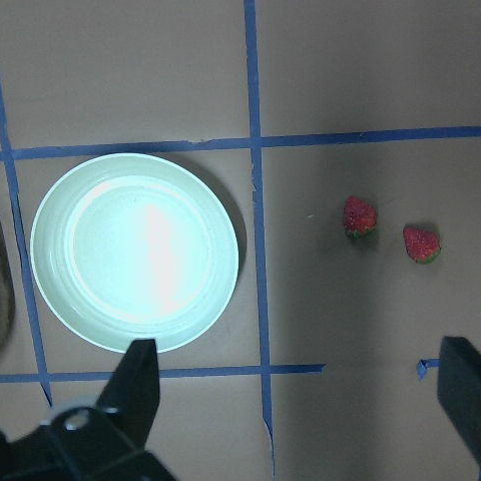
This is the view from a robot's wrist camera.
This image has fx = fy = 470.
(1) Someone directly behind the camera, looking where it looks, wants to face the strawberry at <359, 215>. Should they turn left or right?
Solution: right
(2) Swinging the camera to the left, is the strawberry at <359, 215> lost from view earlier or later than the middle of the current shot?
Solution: earlier
